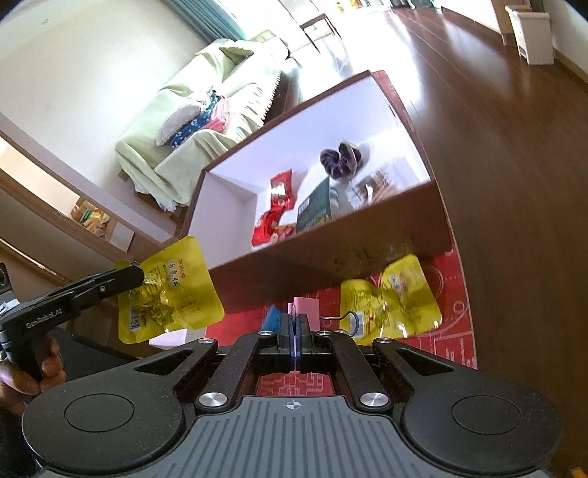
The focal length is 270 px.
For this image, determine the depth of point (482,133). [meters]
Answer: 1.019
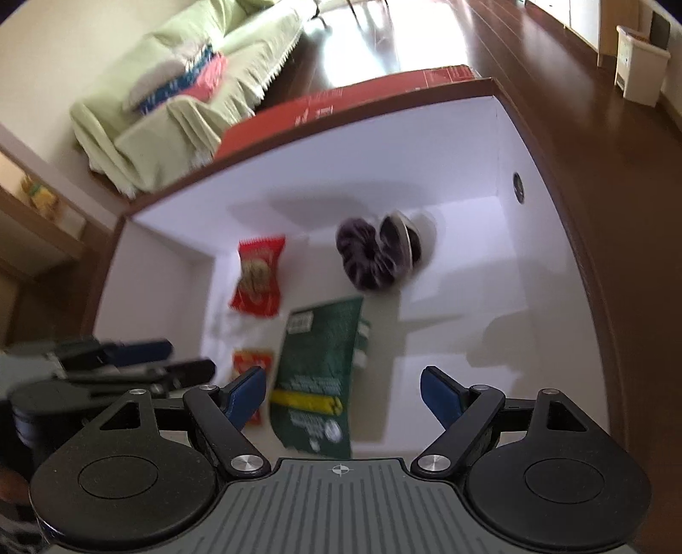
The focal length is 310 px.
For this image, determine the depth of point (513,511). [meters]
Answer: 0.040
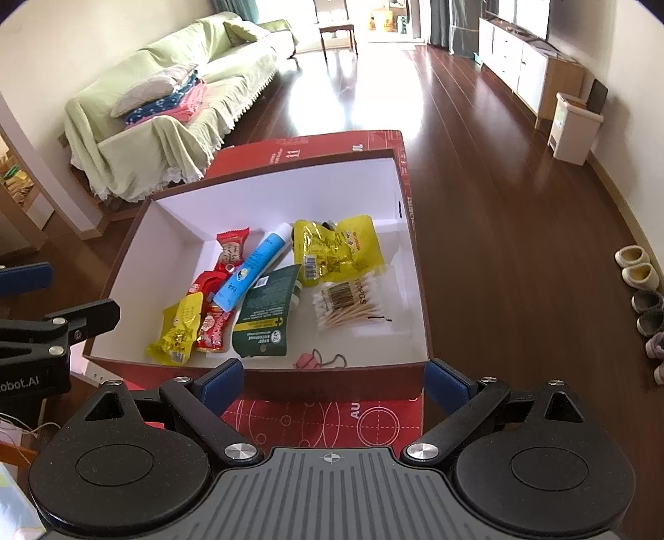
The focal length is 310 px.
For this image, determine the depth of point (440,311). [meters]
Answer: 1.065
